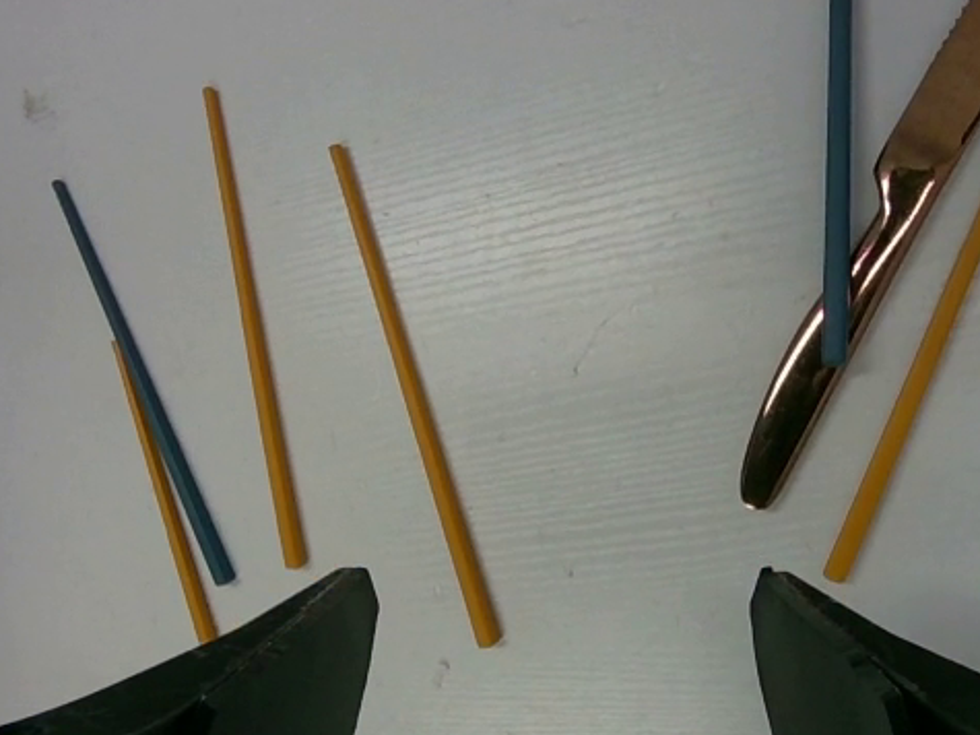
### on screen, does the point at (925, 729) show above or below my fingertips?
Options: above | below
below

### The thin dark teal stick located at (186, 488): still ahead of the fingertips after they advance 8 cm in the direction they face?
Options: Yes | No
Yes

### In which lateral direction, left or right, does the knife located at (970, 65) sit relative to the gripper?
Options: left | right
right

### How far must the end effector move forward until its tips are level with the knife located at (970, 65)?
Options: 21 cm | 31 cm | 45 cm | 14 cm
14 cm

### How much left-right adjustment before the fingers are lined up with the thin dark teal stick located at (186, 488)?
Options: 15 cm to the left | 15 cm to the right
15 cm to the left

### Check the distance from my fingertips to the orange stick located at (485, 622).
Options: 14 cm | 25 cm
14 cm

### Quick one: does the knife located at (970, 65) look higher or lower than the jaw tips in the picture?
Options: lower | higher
higher

